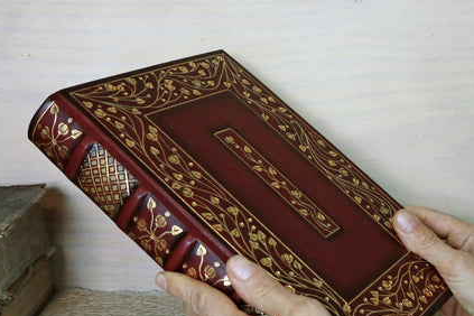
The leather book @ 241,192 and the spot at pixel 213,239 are 58 mm apart.
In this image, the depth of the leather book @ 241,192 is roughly 708 mm.
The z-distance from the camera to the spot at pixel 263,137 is 772 mm.
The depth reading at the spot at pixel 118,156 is 674 mm.
